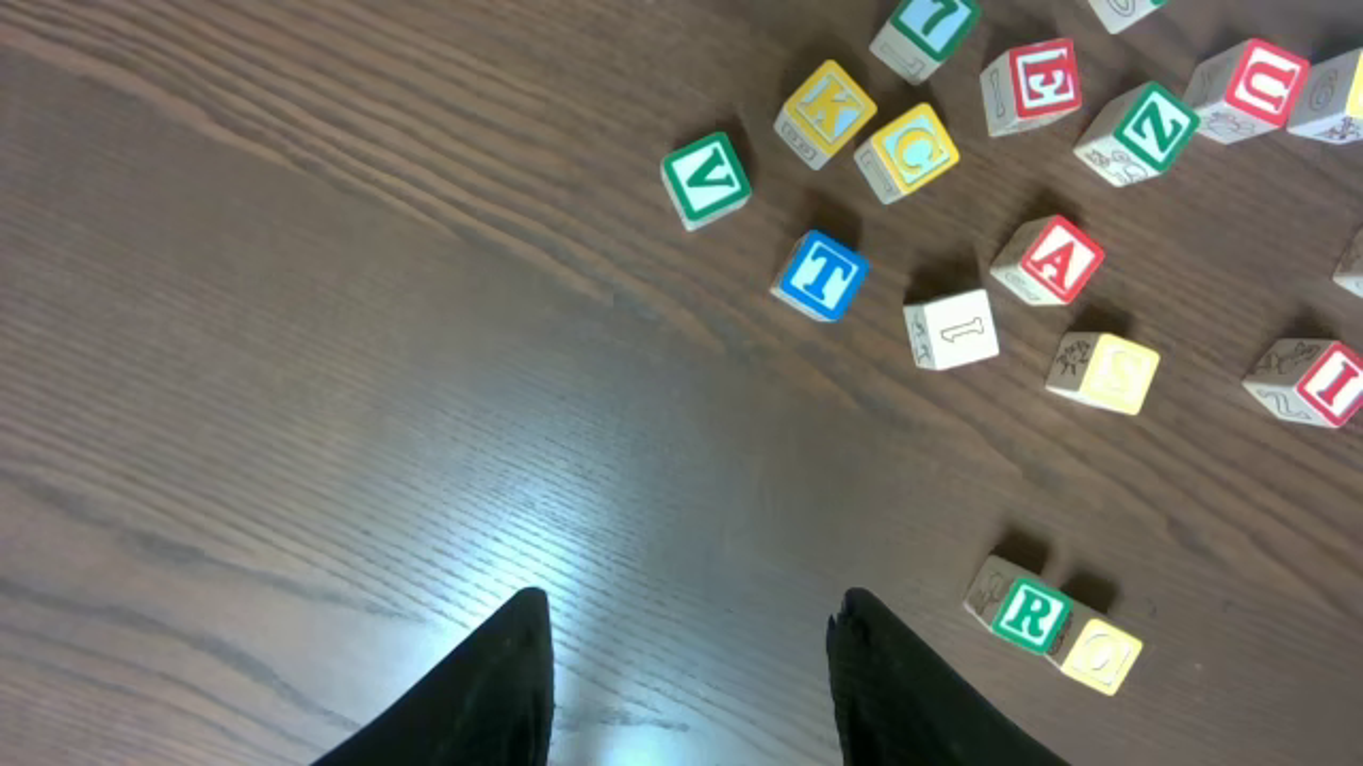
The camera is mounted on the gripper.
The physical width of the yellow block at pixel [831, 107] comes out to 3.0cm.
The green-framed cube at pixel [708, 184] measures 3.3cm across.
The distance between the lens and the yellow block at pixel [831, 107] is 29.3cm.
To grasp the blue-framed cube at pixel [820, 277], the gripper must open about 3.2cm.
